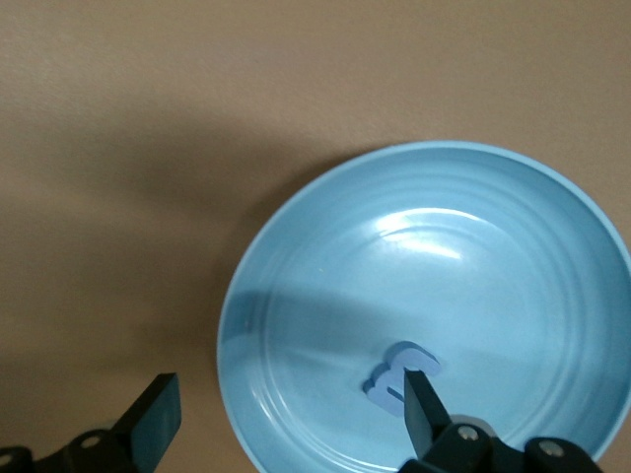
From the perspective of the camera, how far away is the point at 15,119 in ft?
0.578

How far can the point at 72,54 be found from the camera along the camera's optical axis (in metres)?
0.172

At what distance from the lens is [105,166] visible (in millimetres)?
181

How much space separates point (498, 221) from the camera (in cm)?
18.0

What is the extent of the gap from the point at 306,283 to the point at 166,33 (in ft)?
0.432

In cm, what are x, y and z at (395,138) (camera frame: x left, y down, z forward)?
(-3.7, -4.7, 18.1)

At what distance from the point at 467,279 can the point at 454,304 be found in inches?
0.55

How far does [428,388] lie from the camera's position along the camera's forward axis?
13.1 cm

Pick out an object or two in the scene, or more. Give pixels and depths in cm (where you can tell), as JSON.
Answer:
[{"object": "blue plate", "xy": [296, 267], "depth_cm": 18.2}, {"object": "blue letter", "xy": [399, 371]}]

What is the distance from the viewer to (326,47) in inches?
6.83

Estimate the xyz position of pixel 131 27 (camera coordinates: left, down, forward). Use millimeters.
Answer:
(84, -95, 171)

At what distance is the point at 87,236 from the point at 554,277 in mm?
229

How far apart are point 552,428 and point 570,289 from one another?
0.236ft

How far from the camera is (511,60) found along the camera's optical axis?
0.576 feet

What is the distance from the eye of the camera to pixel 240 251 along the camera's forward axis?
0.188 m
